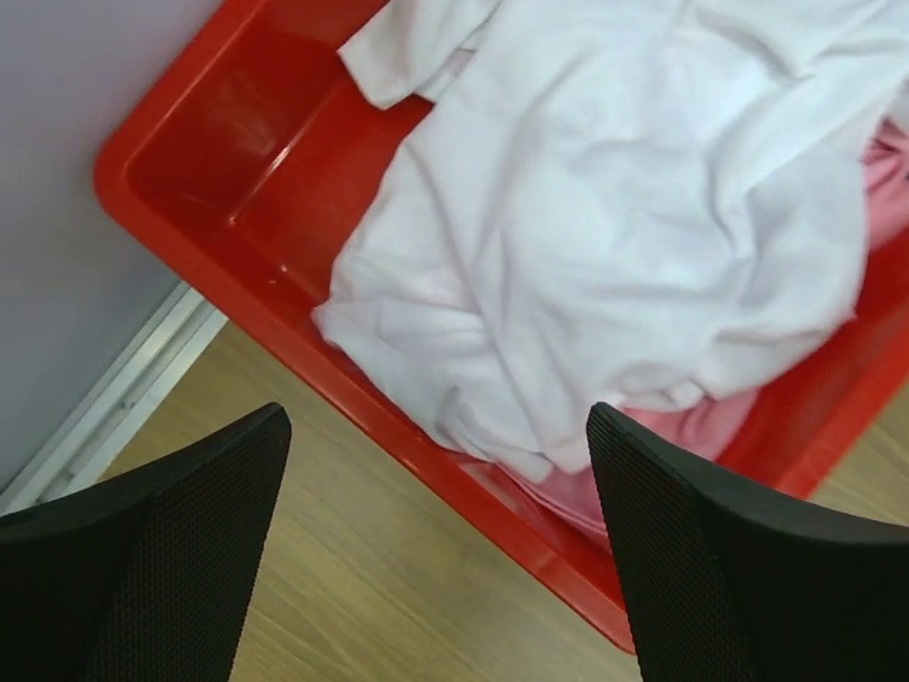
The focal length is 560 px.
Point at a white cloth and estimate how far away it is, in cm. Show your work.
Position in the image: (617, 219)
Endpoints: (351, 240), (865, 240)
Apparent span = 865 - 351 = 514 px
Actual span ~ 22.9 cm
Distance from the camera = focal length * actual span / apparent span = 560 * 22.9 / 514 = 24.9 cm
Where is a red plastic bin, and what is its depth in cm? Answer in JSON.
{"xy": [242, 171], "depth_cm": 27.0}
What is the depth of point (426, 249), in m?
0.269
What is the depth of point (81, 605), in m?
0.069
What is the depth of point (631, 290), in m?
0.230
